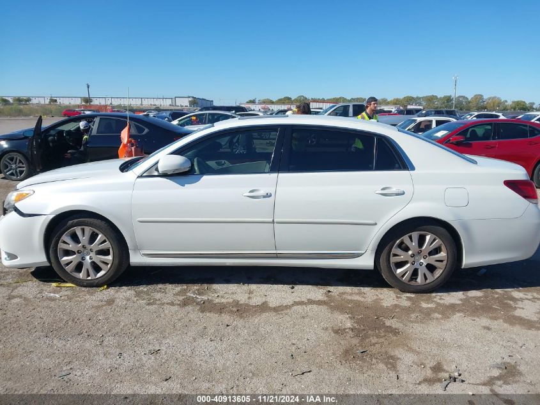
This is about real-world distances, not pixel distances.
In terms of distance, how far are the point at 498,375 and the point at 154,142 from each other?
6.59 metres

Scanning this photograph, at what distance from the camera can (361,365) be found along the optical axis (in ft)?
9.89

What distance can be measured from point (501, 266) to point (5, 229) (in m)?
5.22

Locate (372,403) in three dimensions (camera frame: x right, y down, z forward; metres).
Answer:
(0.63, 1.23, 2.63)

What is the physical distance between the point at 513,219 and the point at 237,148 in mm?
2645

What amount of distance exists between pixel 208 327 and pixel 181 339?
0.25m

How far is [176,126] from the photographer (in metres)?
8.58

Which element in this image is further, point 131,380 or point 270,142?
point 270,142

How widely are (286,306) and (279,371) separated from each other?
37.4 inches

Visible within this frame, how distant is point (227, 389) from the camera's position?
275cm

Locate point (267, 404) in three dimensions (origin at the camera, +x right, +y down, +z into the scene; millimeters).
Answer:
(-16, 1229, 2621)

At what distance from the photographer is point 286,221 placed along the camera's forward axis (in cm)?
392

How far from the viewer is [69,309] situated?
3.78 meters

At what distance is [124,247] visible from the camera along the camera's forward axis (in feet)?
13.5

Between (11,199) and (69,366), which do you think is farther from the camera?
(11,199)

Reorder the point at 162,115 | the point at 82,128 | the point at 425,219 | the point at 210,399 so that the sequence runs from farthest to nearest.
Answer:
the point at 162,115 > the point at 82,128 > the point at 425,219 > the point at 210,399

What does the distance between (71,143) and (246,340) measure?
281 inches

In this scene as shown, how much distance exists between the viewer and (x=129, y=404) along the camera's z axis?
2.62 m

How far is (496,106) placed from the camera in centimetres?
6875

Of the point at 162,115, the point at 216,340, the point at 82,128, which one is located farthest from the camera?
the point at 162,115

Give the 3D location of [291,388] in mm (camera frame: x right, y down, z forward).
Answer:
(139, 1191, 2760)

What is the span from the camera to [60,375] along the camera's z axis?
9.50 feet

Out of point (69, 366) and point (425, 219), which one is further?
point (425, 219)
